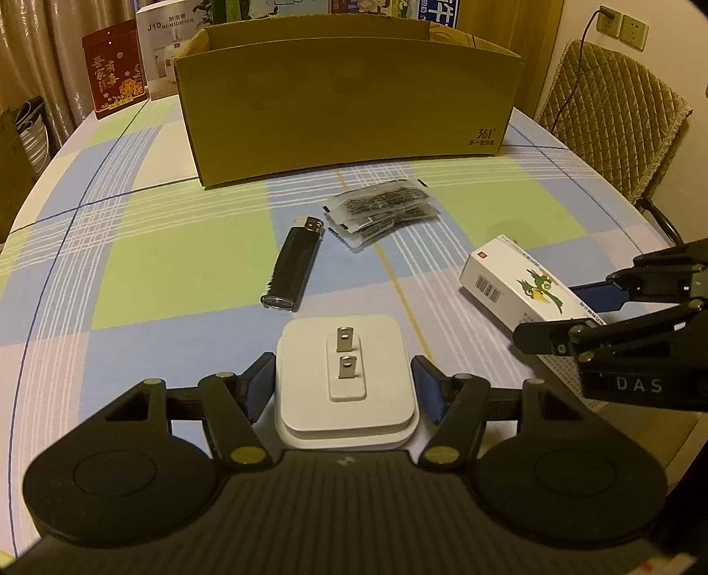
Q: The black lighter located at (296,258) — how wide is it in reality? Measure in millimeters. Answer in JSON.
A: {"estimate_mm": 24}
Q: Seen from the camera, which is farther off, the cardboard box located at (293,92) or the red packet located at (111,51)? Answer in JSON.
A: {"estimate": "red packet"}
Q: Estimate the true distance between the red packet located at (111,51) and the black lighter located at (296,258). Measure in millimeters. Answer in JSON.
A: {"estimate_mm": 554}
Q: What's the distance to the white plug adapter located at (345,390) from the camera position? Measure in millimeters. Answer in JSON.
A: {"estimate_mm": 124}
